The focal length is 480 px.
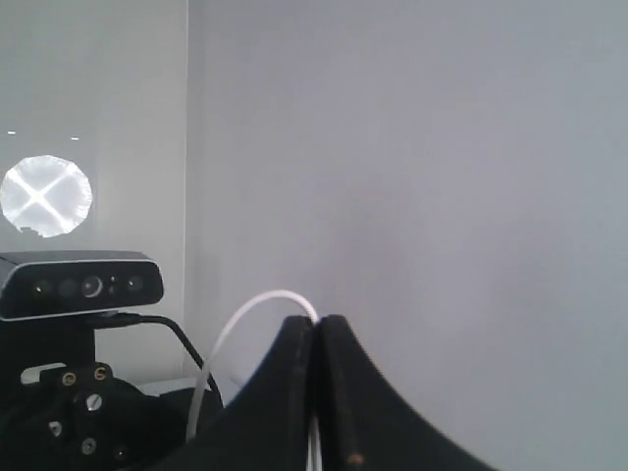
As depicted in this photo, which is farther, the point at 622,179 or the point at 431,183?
the point at 431,183

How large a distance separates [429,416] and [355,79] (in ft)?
2.18

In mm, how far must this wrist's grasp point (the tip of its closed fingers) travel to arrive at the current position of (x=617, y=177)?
579

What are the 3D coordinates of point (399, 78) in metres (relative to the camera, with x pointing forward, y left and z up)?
(0.900, -0.162, 0.257)

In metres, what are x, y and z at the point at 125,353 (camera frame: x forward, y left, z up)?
(2.002, 0.770, -0.566)

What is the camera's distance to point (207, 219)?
1.82m

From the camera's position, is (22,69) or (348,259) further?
(22,69)

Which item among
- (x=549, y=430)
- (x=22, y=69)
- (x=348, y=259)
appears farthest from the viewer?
(x=22, y=69)

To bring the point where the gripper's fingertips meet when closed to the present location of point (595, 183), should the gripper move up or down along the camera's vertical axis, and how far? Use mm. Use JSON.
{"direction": "up", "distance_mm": 74}

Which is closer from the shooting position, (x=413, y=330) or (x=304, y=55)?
(x=413, y=330)

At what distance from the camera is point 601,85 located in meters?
0.59

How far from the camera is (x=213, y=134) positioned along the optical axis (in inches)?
69.10

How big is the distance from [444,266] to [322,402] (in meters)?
0.73

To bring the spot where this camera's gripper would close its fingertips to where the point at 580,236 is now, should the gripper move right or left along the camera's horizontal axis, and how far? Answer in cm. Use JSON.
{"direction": "right", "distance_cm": 33.1}

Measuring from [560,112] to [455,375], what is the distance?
422 mm

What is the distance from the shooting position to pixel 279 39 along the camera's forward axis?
4.309 feet

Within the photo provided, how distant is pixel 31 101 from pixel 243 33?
0.81 meters

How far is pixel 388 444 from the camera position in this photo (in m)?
0.07

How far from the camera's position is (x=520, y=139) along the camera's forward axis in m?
0.68

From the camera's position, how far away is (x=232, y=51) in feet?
5.24

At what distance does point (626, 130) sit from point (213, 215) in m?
1.40

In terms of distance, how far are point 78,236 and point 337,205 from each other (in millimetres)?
1218

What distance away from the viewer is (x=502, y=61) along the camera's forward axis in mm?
713

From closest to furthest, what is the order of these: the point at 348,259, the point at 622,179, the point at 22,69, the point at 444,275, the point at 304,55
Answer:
the point at 622,179, the point at 444,275, the point at 348,259, the point at 304,55, the point at 22,69

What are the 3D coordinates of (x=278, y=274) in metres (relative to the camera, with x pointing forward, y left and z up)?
(1.317, 0.093, -0.159)

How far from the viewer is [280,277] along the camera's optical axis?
1.31m

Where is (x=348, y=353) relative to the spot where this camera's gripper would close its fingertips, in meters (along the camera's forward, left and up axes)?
(-0.025, -0.006, 0.007)
